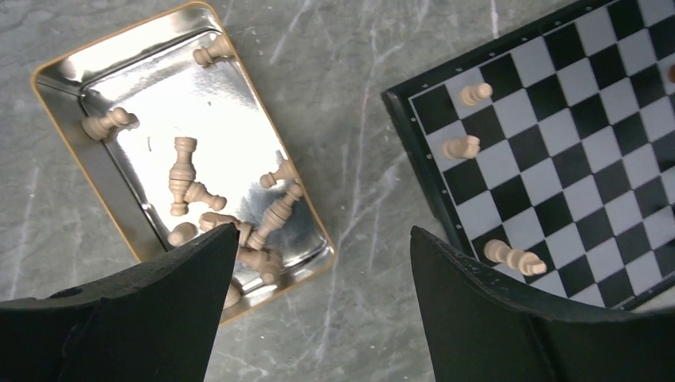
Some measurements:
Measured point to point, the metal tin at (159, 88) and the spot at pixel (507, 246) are 29.5 cm apart.
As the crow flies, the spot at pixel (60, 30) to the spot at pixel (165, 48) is 7.2 cm.
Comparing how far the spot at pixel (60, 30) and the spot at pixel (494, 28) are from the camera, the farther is the spot at pixel (494, 28).
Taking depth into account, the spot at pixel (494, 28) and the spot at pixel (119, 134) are 31.3 cm apart.
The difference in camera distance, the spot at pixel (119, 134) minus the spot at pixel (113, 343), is 18.3 cm.
